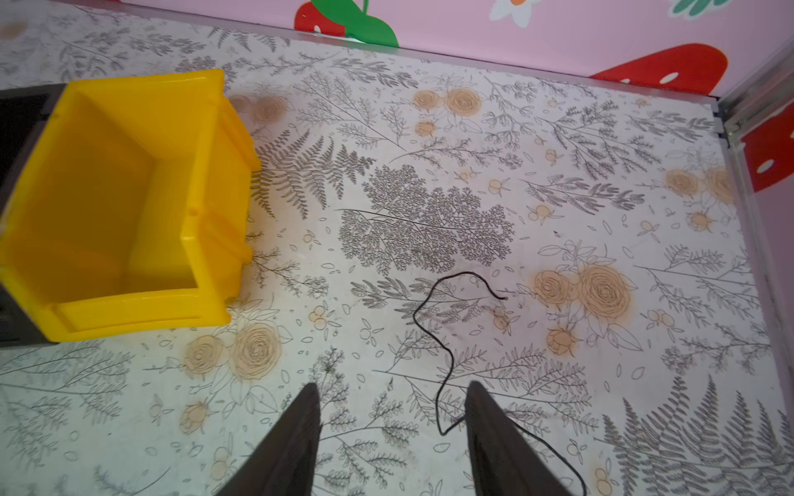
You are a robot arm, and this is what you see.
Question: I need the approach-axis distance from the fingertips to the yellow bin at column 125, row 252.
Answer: 150 mm

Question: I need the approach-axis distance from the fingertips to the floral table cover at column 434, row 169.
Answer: 213 mm

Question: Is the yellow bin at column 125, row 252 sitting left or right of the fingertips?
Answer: left

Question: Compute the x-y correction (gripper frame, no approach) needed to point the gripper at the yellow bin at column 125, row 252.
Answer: left: 228 mm; down: 28 mm

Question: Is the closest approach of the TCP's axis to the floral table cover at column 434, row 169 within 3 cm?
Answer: no

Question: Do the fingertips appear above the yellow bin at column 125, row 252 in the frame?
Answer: no

